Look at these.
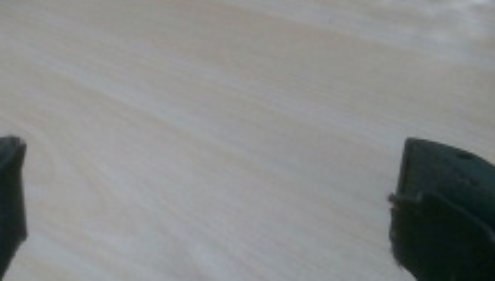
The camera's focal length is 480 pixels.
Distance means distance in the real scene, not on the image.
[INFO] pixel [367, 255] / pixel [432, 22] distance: 4.6 in
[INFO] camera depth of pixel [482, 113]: 7.4 in
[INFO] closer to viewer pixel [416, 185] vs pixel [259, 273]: Pixel [416, 185]
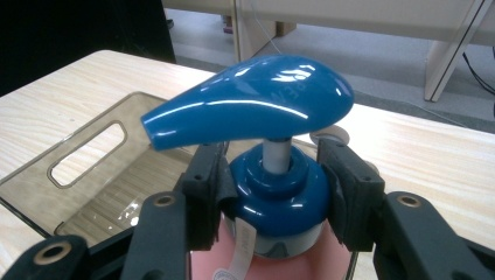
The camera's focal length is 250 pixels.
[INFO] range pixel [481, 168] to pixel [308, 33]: 83.9 in
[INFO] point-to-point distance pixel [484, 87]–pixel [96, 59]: 75.4 in
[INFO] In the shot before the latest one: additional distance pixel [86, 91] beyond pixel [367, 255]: 2.5 in
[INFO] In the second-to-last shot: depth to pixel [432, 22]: 8.8 in
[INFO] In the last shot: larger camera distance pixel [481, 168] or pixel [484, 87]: Pixel [484, 87]
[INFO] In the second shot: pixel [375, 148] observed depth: 11.8 in
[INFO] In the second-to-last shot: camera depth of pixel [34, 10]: 10.8 in
